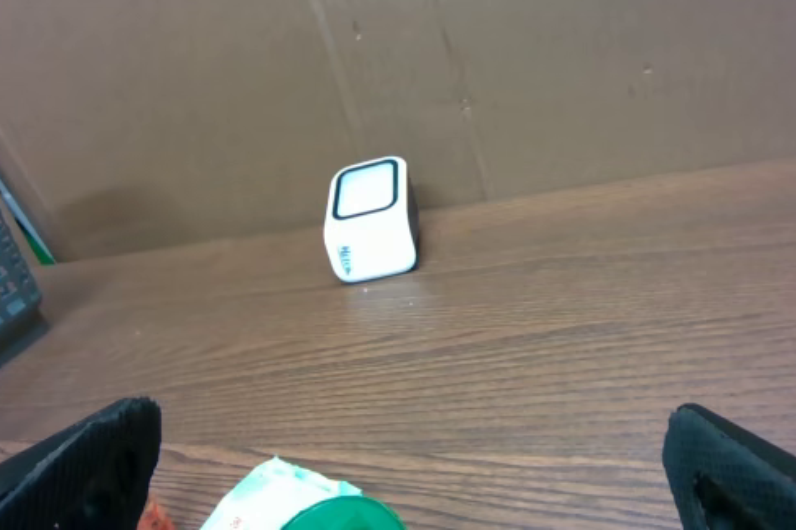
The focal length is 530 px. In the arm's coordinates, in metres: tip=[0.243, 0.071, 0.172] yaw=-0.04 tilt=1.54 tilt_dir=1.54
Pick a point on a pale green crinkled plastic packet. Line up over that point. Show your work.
Pale green crinkled plastic packet: at (279, 490)
Going straight down, the gripper lands: below the picture
Offset right in the picture ~ -0.120 m
Offset up in the picture ~ 0.126 m
Picture right, in the arm's axes = (cos(yaw), sin(yaw)) = (cos(-0.04), sin(-0.04)) = (0.999, -0.040)
Picture up, in the arm's axes = (-sin(yaw), cos(yaw)) = (0.040, 0.999)
Move = offset right * picture right + offset up * picture up = -0.120 * (0.999, -0.040) + 0.126 * (0.040, 0.999) = (-0.115, 0.131) m
Target = tip + move = (0.243, 0.071) + (-0.115, 0.131) = (0.128, 0.202) m
Length of the move = sqrt((-0.115)**2 + 0.131**2) = 0.174 m
Lined up already (within 0.02 m)? 0.174 >= 0.02, so no
